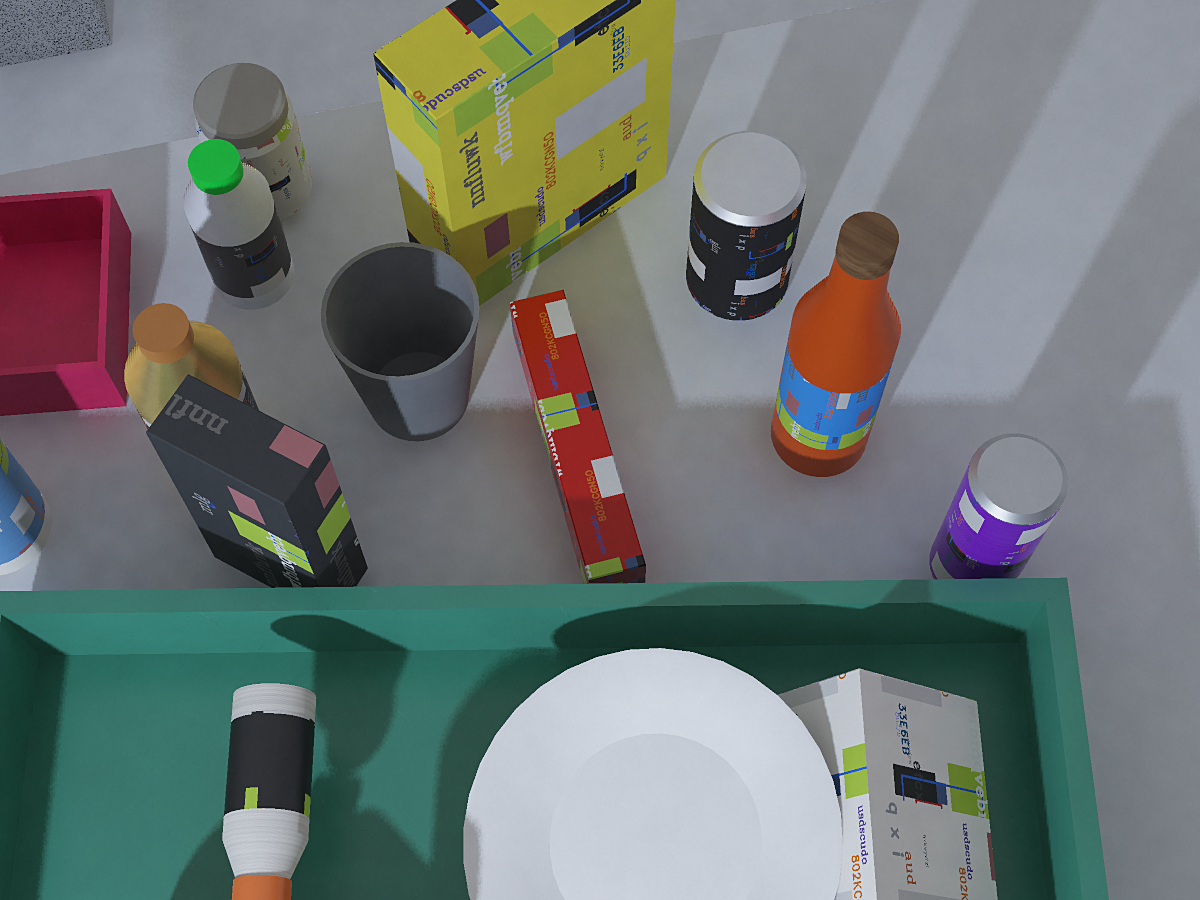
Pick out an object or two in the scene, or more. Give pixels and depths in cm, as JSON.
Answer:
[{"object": "bottle", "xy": [237, 227], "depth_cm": 105.5}]

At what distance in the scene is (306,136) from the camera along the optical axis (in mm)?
1194

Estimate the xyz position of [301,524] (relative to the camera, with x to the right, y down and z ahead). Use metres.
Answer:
(-0.155, 0.039, 0.924)

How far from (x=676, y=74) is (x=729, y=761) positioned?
1.656 ft

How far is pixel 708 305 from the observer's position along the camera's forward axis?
1.124 metres

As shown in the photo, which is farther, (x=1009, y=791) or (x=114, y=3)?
(x=114, y=3)

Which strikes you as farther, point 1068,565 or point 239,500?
point 1068,565

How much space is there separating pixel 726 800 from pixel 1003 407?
0.332m

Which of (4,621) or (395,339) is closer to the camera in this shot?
(4,621)

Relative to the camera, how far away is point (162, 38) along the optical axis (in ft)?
7.331

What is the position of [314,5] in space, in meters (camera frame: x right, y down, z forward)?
(-0.362, -0.564, 2.255)

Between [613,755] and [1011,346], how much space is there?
1.263 feet

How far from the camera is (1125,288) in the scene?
114.3 cm

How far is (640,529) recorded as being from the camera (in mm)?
1075

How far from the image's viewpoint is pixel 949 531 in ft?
3.284

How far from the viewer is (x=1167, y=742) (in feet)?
3.342

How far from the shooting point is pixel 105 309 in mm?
1079

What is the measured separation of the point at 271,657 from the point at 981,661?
41.5cm
